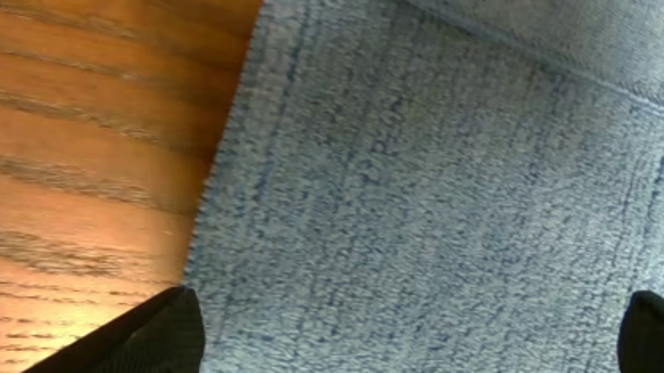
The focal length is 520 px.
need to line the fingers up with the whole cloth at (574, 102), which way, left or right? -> Right, no doubt.
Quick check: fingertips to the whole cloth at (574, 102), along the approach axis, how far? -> Something like 7.9 cm.
